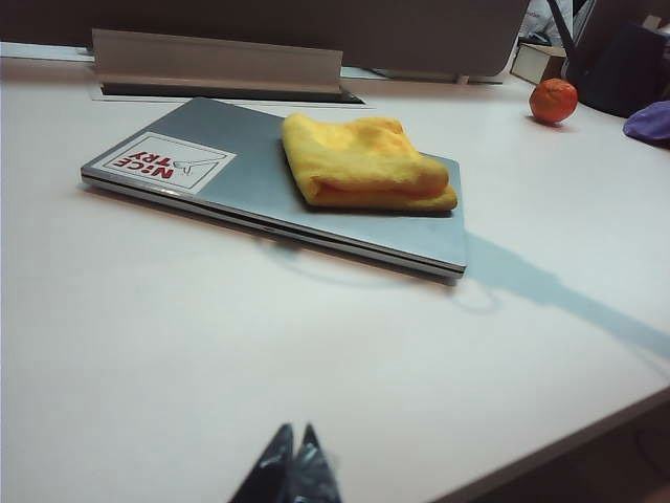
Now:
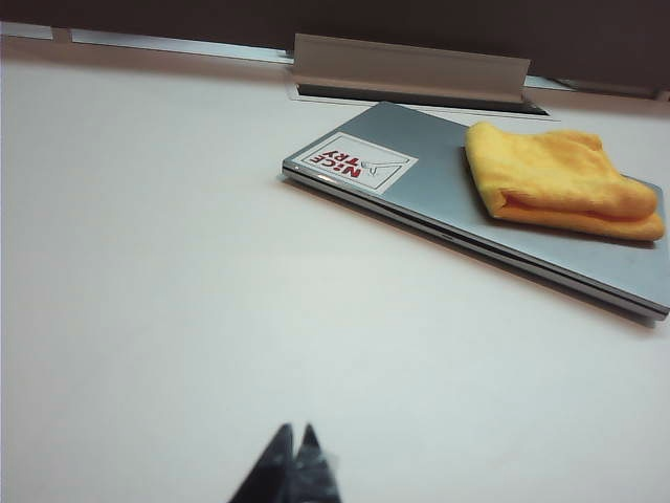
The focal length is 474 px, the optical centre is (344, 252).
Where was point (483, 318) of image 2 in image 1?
[306, 302]
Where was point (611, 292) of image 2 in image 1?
[417, 260]
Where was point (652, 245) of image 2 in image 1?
[450, 214]
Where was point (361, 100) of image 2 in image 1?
[174, 96]
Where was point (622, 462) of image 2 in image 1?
[431, 410]
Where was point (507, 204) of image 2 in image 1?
[321, 191]
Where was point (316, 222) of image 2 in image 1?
[126, 231]
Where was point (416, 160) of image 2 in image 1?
[233, 156]
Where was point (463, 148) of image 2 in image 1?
[280, 140]
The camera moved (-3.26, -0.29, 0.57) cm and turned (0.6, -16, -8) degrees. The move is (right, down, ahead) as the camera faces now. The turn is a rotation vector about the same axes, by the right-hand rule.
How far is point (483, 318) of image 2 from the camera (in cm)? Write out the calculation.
In image 1: (306, 302)
Lens distortion: small
With the camera's turn undone = (306, 302) rotated by (-0.6, 16, 8) degrees = (432, 311)
Disparity in x = 432 − 483 = -51 px
Pixels from centre = 432 − 344 = 88 px
Depth = (focal length × move right − pixels from centre × move ahead) / disparity = (474 × (-3.26) − 88 × 0.57) / (-51) = (-1545.24 − 50.16) / (-51) = -1595.4 / (-51) = 31.3 cm
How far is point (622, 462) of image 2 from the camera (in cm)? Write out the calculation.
In image 1: (431, 410)
Lens distortion: small
With the camera's turn undone = (431, 410) rotated by (-0.6, 16, 8) degrees = (553, 452)
Disparity in x = 553 − 622 = -69 px
Pixels from centre = 553 − 344 = 209 px
Depth = (focal length × move right − pixels from centre × move ahead) / disparity = (474 × (-3.26) − 209 × 0.57) / (-69) = (-1545.24 − 119.13) / (-69) = -1664.37 / (-69) = 24.1 cm
